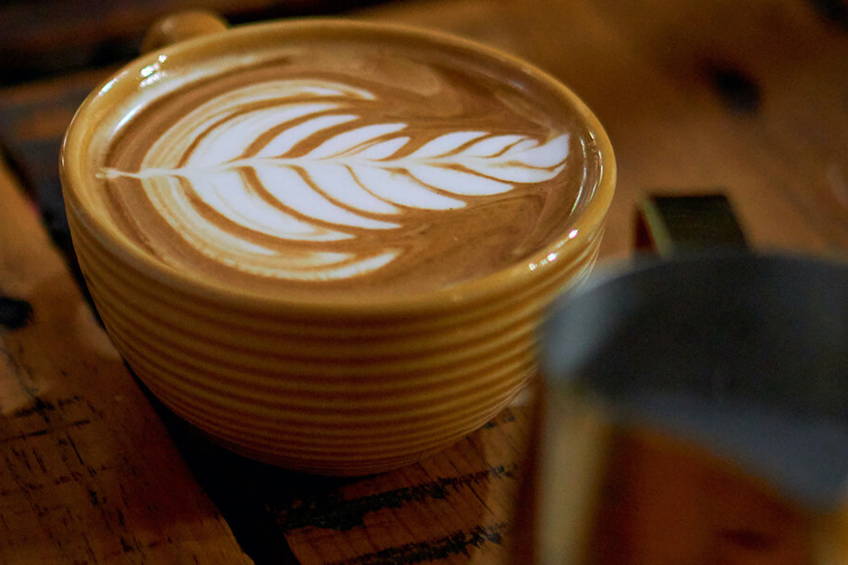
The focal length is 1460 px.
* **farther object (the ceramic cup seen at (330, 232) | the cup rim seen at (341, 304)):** the ceramic cup
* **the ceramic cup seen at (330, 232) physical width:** 10.4 centimetres
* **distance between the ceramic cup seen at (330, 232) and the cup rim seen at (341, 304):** 3.9 centimetres
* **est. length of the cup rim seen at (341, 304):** 10.1 centimetres
